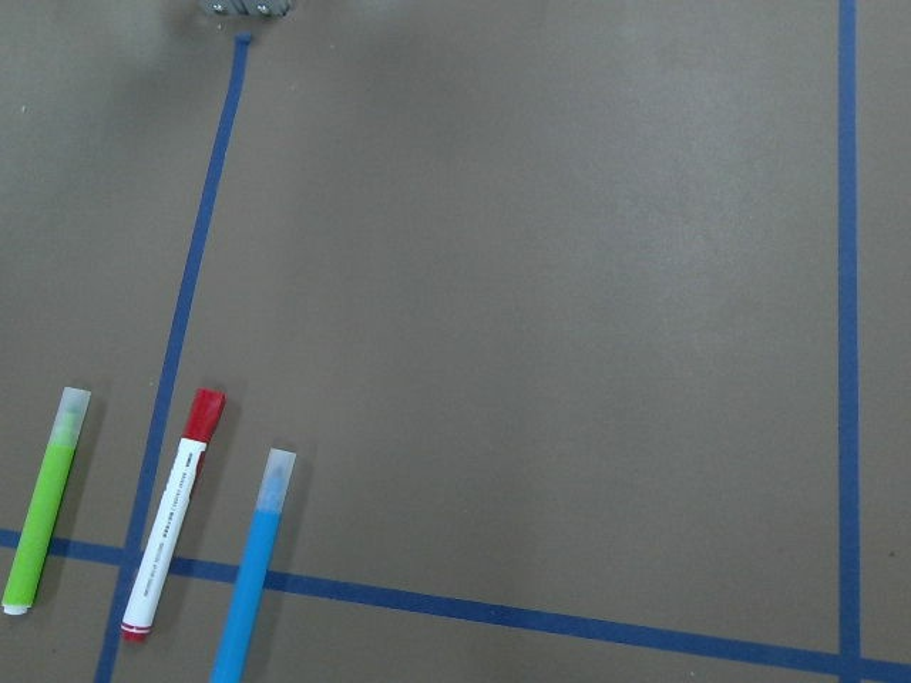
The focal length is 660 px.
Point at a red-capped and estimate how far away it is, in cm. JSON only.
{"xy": [207, 409], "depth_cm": 39.3}
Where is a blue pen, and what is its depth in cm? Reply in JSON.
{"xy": [258, 554], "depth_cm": 36.7}
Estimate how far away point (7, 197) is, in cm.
46.0
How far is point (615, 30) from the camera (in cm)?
43.5
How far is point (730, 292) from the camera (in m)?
0.38
